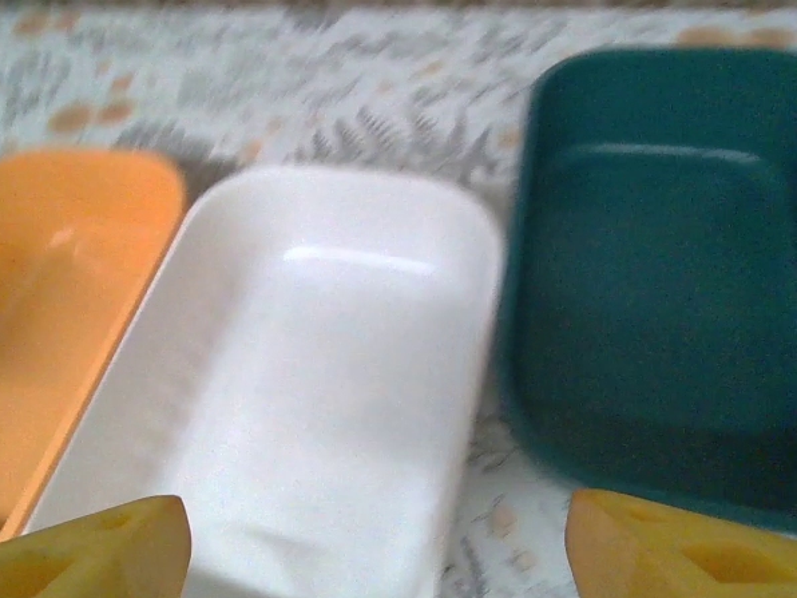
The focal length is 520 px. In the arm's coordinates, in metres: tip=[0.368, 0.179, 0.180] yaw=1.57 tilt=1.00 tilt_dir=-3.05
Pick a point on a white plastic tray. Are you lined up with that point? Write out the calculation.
White plastic tray: at (290, 387)
Spot straight below the gripper: (435, 592)
Error right in the picture ≈ -0.070 m
Error up in the picture ≈ 0.102 m
Picture right, in the arm's axes = (cos(yaw), sin(yaw)) = (cos(1.57), sin(1.57)) = (0.001, 1.000)
Picture up, in the arm's axes = (-sin(yaw), cos(yaw)) = (-1.000, 0.001)
Move = error right × picture right + error up × picture up = -0.070 × (0.001, 1.000) + 0.102 × (-1.000, 0.001) = (-0.102, -0.070) m
New position = tip + move = (0.368, 0.179) + (-0.102, -0.070) = (0.266, 0.109) m
Length of the move = √((-0.102)² + (-0.070)²) = 0.124 m
Lined up (within 0.02 m)? 0.124 ≥ 0.02, so no
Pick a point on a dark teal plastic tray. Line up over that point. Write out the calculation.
Dark teal plastic tray: at (646, 340)
Spot straight below the gripper: (435, 592)
Error right in the picture ≈ 0.117 m
Error up in the picture ≈ 0.110 m
Picture right, in the arm's axes = (cos(yaw), sin(yaw)) = (cos(1.57), sin(1.57)) = (0.001, 1.000)
Picture up, in the arm's axes = (-sin(yaw), cos(yaw)) = (-1.000, 0.001)
Move = error right × picture right + error up × picture up = 0.117 × (0.001, 1.000) + 0.110 × (-1.000, 0.001) = (-0.110, 0.117) m
New position = tip + move = (0.368, 0.179) + (-0.110, 0.117) = (0.258, 0.296) m
Length of the move = √((-0.110)² + 0.117²) = 0.161 m
Lined up before the move (within 0.02 m)? 0.161 ≥ 0.02, so no
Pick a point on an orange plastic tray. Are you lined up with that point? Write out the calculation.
Orange plastic tray: at (58, 234)
Spot straight below the gripper: (435, 592)
Error right in the picture ≈ -0.246 m
Error up in the picture ≈ 0.230 m
Picture right, in the arm's axes = (cos(yaw), sin(yaw)) = (cos(1.57), sin(1.57)) = (0.001, 1.000)
Picture up, in the arm's axes = (-sin(yaw), cos(yaw)) = (-1.000, 0.001)
Move = error right × picture right + error up × picture up = -0.246 × (0.001, 1.000) + 0.230 × (-1.000, 0.001) = (-0.230, -0.246) m
New position = tip + move = (0.368, 0.179) + (-0.230, -0.246) = (0.138, -0.067) m
Length of the move = √((-0.230)² + (-0.246)²) = 0.337 m
Lined up (within 0.02 m)? 0.337 ≥ 0.02, so no
